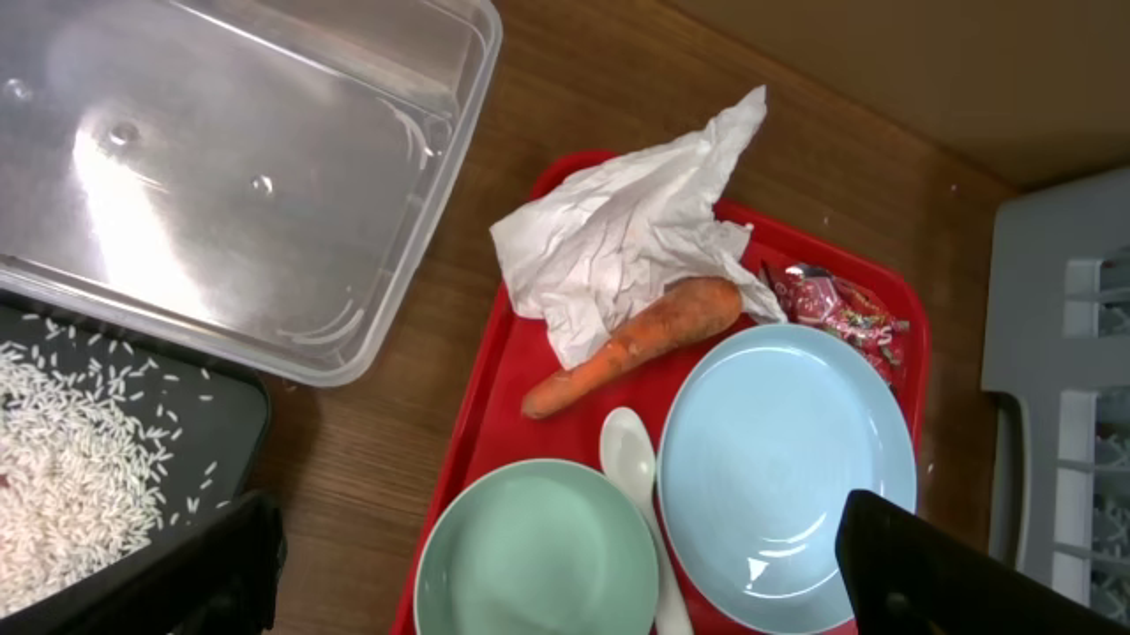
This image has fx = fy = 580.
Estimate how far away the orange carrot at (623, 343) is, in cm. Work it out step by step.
Real span ≈ 12.9 cm
Opposite edges: (535, 387), (734, 289)
Span in the image = √((734 − 535)² + (387 − 289)²) = 222 px
Distance from the camera = focal length × real span / span in the image = 580 × 12.9 / 222 = 33.7 cm
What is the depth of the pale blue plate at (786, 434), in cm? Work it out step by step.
Real span ≈ 18.4 cm
Opposite edges: (710, 599), (853, 350)
Span in the image = √((853 − 710)² + (599 − 350)²) = 287 px
Distance from the camera = focal length × real span / span in the image = 580 × 18.4 / 287 = 37.2 cm
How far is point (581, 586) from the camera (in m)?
0.32
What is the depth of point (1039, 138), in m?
0.42
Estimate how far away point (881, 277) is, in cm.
40.1
